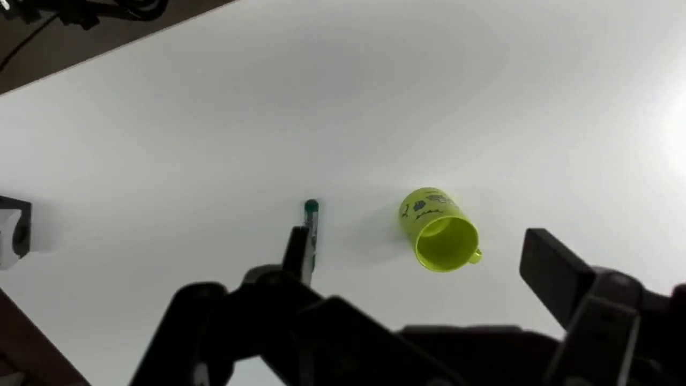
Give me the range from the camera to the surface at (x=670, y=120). around 57.4 cm
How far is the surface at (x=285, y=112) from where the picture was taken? around 51.3 cm
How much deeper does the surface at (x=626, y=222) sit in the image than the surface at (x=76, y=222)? around 9.6 cm
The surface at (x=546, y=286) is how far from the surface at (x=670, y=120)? around 60.7 cm
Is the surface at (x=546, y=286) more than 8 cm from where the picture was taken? yes
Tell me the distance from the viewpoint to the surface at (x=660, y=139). around 58.4 cm
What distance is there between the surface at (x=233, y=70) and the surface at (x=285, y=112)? around 8.0 cm
